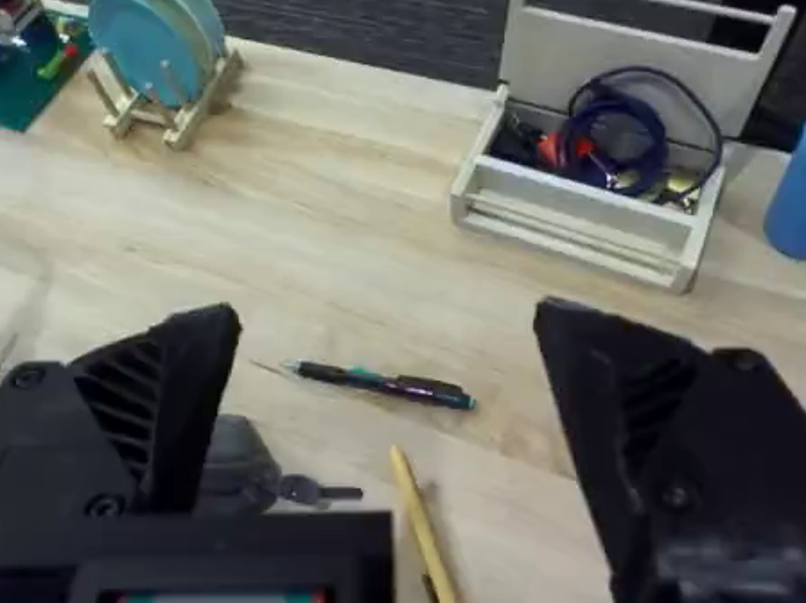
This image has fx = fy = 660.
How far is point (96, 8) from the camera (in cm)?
57.1
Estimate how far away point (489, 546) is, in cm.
41.9
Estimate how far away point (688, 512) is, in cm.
10.7
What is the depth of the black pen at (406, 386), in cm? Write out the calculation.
Actual span ≈ 13.2 cm
Endpoints: (297, 365), (475, 400)
Apparent span = √((475 − 297)² + (400 − 365)²) = 181 px
Distance = focal length × actual span ÷ apparent span = 660 × 13.2 ÷ 181 = 48.1 cm
